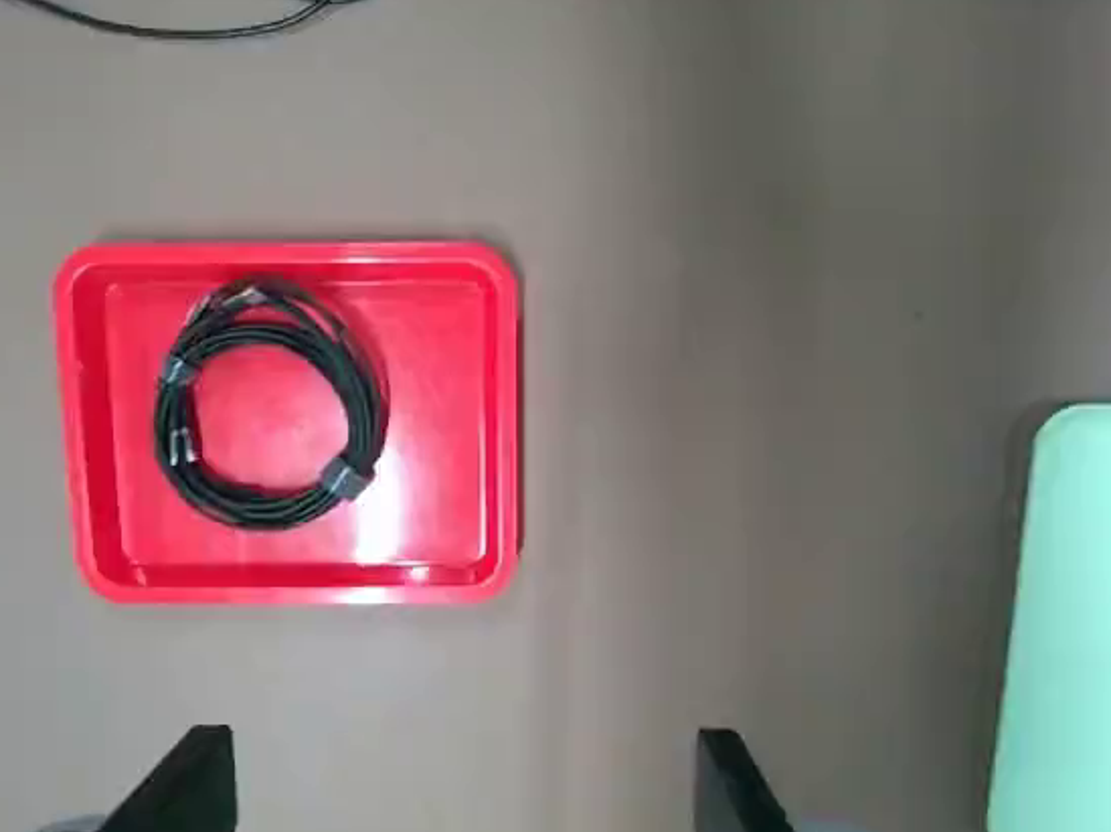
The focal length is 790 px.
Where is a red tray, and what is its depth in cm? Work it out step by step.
Pixel: (432, 533)
Edge pixels: (65, 423), (517, 423)
Apparent size = 517 - 65 = 452 px
Actual size ≈ 33.3 cm
Distance from the camera = focal length · actual size / apparent size = 790 · 33.3 / 452 = 58.2 cm
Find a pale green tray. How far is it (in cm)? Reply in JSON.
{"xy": [1073, 778], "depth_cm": 64.4}
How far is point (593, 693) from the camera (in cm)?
63.6
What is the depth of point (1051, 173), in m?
0.576
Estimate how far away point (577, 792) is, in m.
0.649
